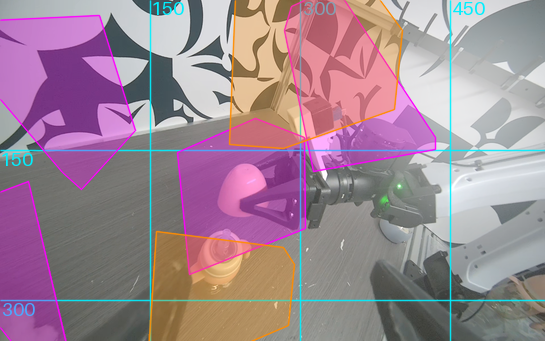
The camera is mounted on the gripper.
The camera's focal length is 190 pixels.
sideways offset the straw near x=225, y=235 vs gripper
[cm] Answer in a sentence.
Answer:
The side offset from the fingertips to the straw near x=225, y=235 works out to 7.3 centimeters left.
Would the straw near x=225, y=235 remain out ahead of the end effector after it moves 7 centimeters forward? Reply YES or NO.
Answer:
YES
